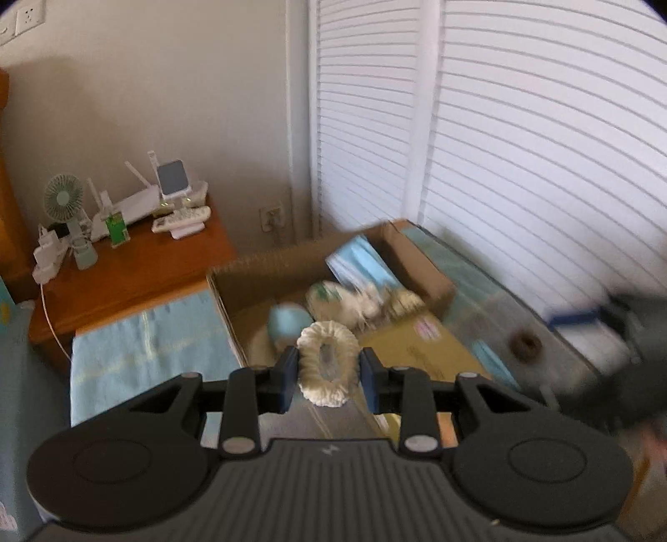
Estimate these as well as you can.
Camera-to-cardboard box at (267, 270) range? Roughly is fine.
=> 13 inches.
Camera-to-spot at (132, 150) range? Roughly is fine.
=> 25 inches.
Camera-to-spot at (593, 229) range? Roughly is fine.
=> 10 inches.
